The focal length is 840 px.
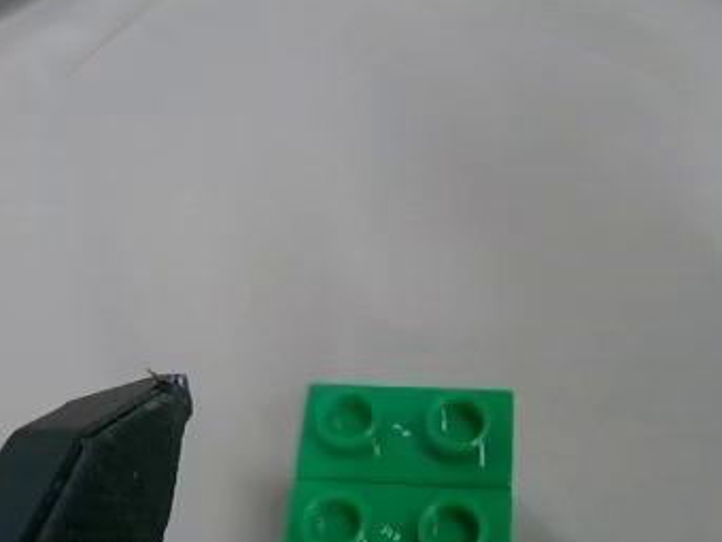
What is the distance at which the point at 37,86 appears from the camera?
26.9 centimetres

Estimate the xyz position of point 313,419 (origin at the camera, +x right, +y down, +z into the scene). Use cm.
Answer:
(-0.8, 2.4, 13.3)

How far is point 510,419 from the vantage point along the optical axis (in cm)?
13.1

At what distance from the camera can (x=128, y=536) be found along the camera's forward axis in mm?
80

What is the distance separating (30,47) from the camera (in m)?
0.28

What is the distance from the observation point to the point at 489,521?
0.12 metres

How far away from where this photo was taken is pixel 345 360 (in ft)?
0.60

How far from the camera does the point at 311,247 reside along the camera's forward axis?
209 millimetres

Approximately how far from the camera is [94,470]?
2.88 inches

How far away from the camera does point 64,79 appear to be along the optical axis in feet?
0.88
